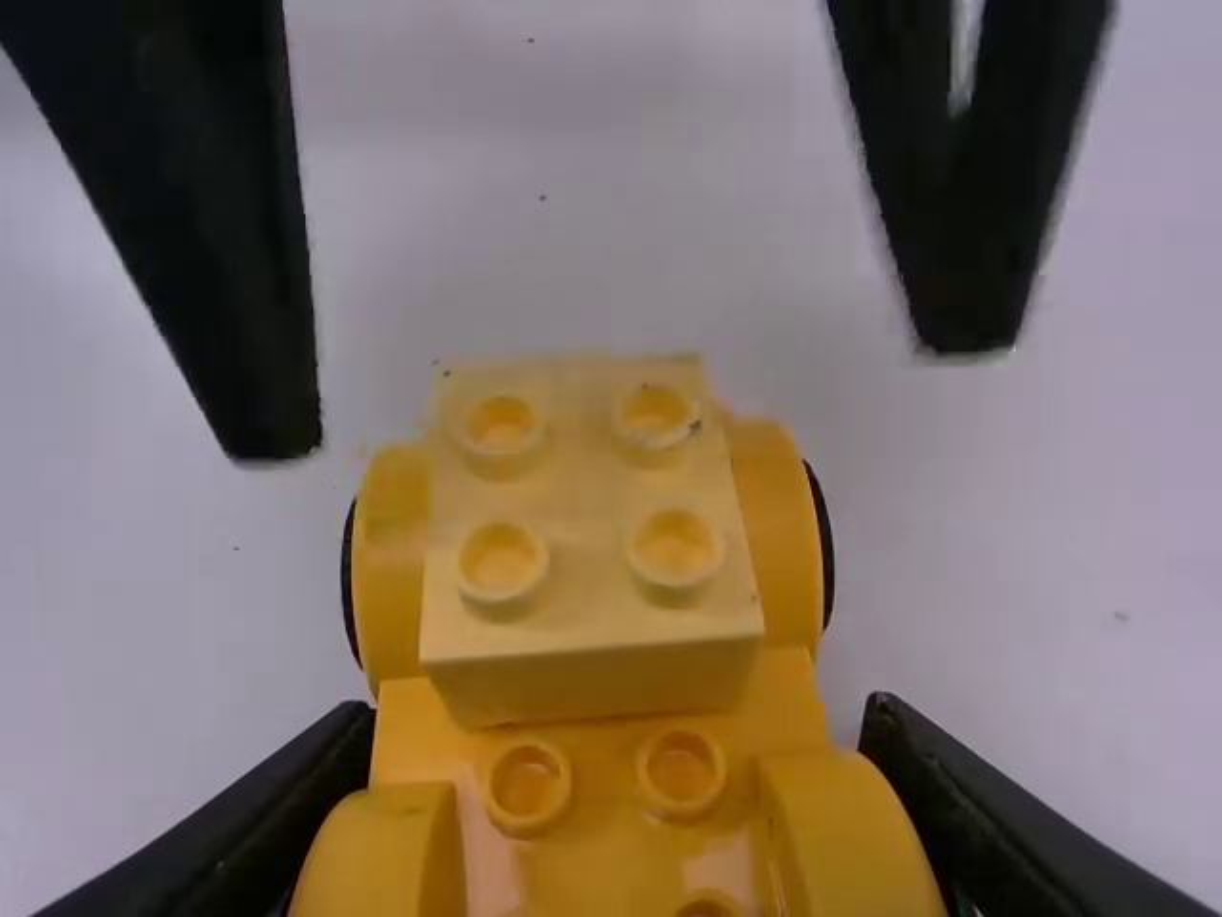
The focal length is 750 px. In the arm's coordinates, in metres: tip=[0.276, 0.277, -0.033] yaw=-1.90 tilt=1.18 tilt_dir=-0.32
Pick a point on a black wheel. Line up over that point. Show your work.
Black wheel: at (816, 491)
Spot straight below the gripper: (618, 741)
Error right in the picture ≈ 0.025 m
Error up in the picture ≈ 0.025 m
Picture right, in the arm's axes = (cos(yaw), sin(yaw)) = (cos(-1.90), sin(-1.90)) = (-0.323, -0.946)
Picture up, in the arm's axes = (-sin(yaw), cos(yaw)) = (0.946, -0.323)
Move = error right * picture right + error up * picture up = 0.025 * (-0.323, -0.946) + 0.025 * (0.946, -0.323) = (0.016, -0.032) m
Target = tip + move = (0.276, 0.277) + (0.016, -0.032) = (0.292, 0.245) m
Distance to move = sqrt(0.016^2 + (-0.032)^2) = 0.036 m
Lined up already (within 0.02 m)? 0.036 >= 0.02, so no
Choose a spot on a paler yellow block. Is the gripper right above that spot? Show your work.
Paler yellow block: at (592, 591)
Spot straight below the gripper: (618, 741)
Error right in the picture ≈ -0.002 m
Error up in the picture ≈ 0.003 m
Picture right, in the arm's axes = (cos(yaw), sin(yaw)) = (cos(-1.90), sin(-1.90)) = (-0.323, -0.946)
Picture up, in the arm's axes = (-sin(yaw), cos(yaw)) = (0.946, -0.323)
Move = error right * picture right + error up * picture up = -0.002 * (-0.323, -0.946) + 0.003 * (0.946, -0.323) = (0.003, 0.001) m
Target = tip + move = (0.276, 0.277) + (0.003, 0.001) = (0.279, 0.278) m
Distance to move = sqrt(0.003^2 + 0.001^2) = 0.003 m
Lined up (within 0.02 m)? 0.003 < 0.02, so yes
